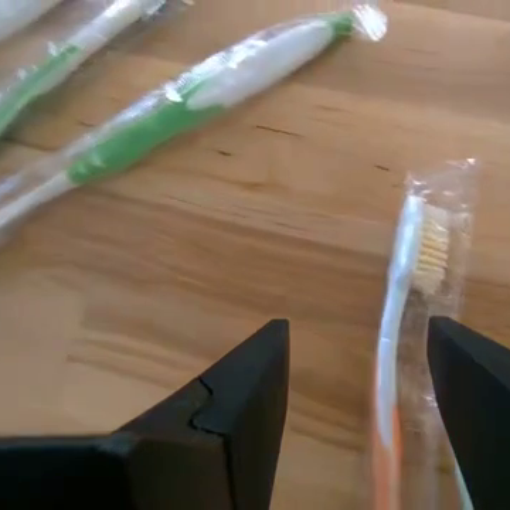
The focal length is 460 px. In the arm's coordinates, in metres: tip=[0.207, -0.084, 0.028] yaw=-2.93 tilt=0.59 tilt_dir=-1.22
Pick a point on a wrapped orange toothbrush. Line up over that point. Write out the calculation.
Wrapped orange toothbrush: at (405, 333)
Spot straight below the gripper: (366, 339)
Offset right in the image ≈ 0.012 m
Offset up in the image ≈ 0.002 m
Image right, in the arm's axes = (cos(yaw), sin(yaw)) = (cos(-2.93), sin(-2.93)) = (-0.978, -0.210)
Image up, in the arm's axes = (-sin(yaw), cos(yaw)) = (0.210, -0.978)
Move = offset right · image right + offset up · image up = 0.012 · (-0.978, -0.210) + 0.002 · (0.210, -0.978) = (-0.011, -0.004) m
Goal = tip + move = (0.207, -0.084) + (-0.011, -0.004) = (0.196, -0.088) m
Length of the move = √((-0.011)² + (-0.004)²) = 0.012 m
Lined up already (within 0.02 m)? 0.012 < 0.02, so yes
